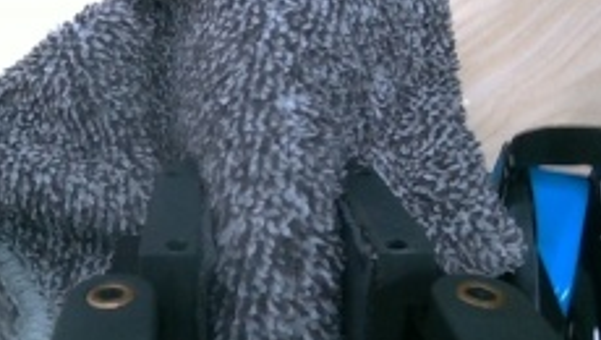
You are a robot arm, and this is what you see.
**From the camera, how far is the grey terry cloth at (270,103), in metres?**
Looks like 0.087 m.

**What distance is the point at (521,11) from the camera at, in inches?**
Somewhere near 8.4 in.

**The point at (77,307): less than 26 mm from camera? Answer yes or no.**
No

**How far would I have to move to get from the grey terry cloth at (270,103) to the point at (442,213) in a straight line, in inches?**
Roughly 1.5 in in a straight line.

